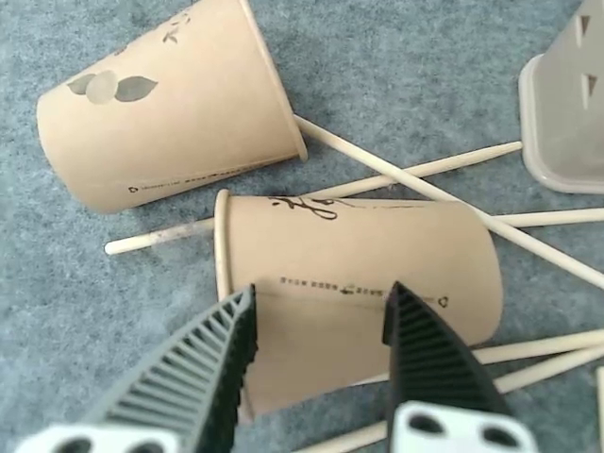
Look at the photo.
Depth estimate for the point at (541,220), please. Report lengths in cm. 18.3 cm
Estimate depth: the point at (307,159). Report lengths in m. 0.191 m
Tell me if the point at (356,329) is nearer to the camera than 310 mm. yes
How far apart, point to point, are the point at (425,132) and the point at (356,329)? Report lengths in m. 0.103 m
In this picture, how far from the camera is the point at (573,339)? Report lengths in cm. 17.1 cm
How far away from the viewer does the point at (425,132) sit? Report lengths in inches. 7.6 in
